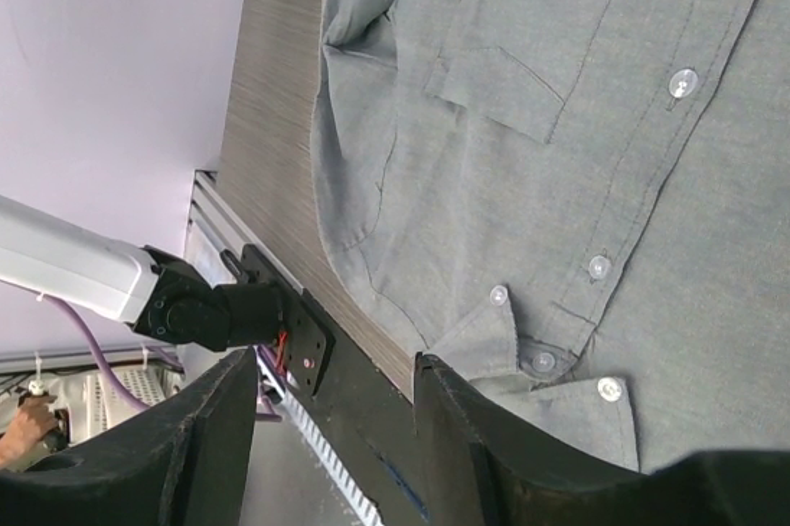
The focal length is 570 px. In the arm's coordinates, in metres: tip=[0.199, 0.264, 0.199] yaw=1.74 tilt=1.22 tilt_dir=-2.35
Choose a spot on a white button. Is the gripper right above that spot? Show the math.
White button: at (607, 386)
Where the gripper would land: (680, 336)
Gap right in the picture ≈ -0.029 m
Gap up in the picture ≈ -0.026 m
Picture right, in the arm's axes = (cos(yaw), sin(yaw)) = (cos(1.74), sin(1.74)) = (-0.168, 0.986)
Picture up, in the arm's axes = (-sin(yaw), cos(yaw)) = (-0.986, -0.168)
Move = gap right · picture right + gap up · picture up = -0.029 · (-0.168, 0.986) + (-0.026) · (-0.986, -0.168) = (0.031, -0.024) m
Target = tip + move = (0.199, 0.264) + (0.031, -0.024) = (0.230, 0.240) m
Length of the move = √(0.031² + (-0.024)²) = 0.039 m
Lined up (within 0.02 m)? 0.039 ≥ 0.02, so no
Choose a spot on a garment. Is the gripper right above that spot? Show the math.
Garment: at (557, 134)
Where the gripper would land: (680, 336)
Gap right in the picture ≈ -0.060 m
Gap up in the picture ≈ 0.101 m
Picture right, in the arm's axes = (cos(yaw), sin(yaw)) = (cos(1.74), sin(1.74)) = (-0.168, 0.986)
Picture up, in the arm's axes = (-sin(yaw), cos(yaw)) = (-0.986, -0.168)
Move = gap right · picture right + gap up · picture up = -0.060 · (-0.168, 0.986) + 0.101 · (-0.986, -0.168) = (-0.090, -0.076) m
Target = tip + move = (0.199, 0.264) + (-0.090, -0.076) = (0.109, 0.188) m
Length of the move = √((-0.090)² + (-0.076)²) = 0.118 m
Lined up (within 0.02 m)? 0.118 ≥ 0.02, so no
